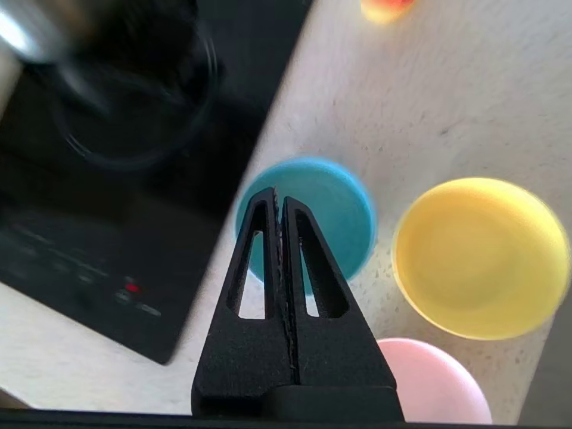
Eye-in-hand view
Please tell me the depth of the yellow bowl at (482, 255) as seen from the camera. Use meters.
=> roughly 0.325 m
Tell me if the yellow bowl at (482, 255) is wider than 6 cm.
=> yes
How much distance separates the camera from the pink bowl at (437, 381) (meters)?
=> roughly 0.307 m
